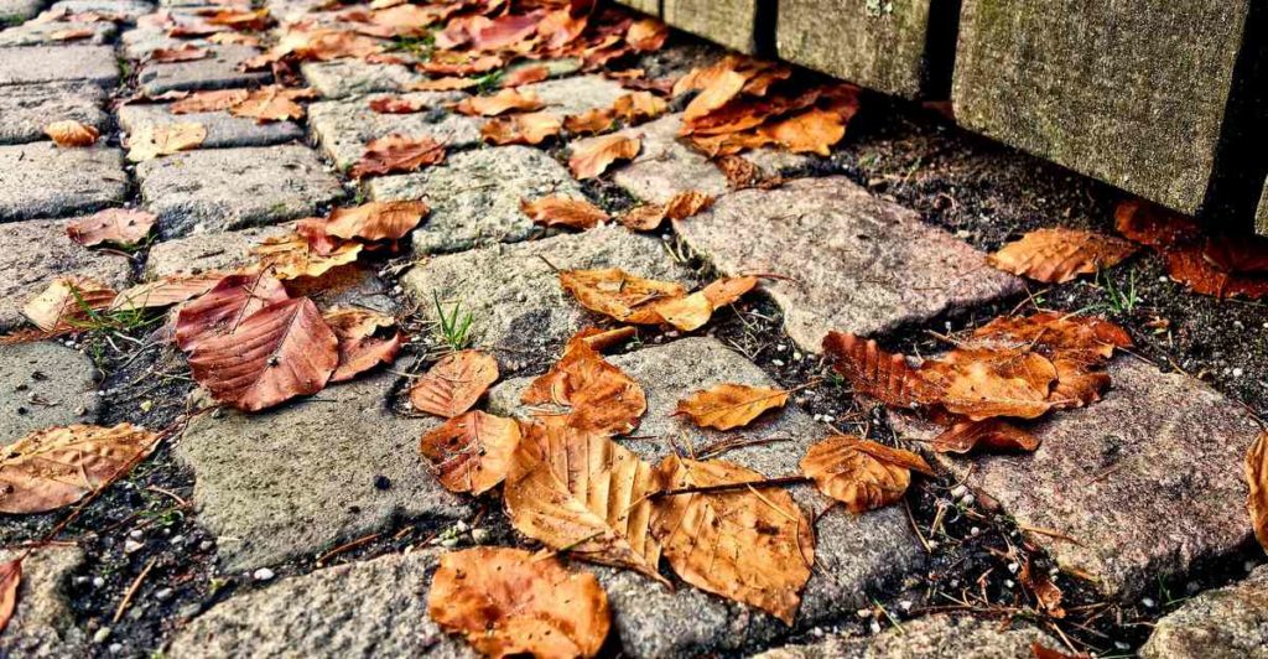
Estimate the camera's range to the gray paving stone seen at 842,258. 76.4cm.
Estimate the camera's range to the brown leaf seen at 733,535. 57.7cm.
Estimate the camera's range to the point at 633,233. 80.6cm.
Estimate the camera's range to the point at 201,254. 77.8cm.
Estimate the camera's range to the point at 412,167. 88.7cm.
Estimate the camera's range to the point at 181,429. 64.2cm.
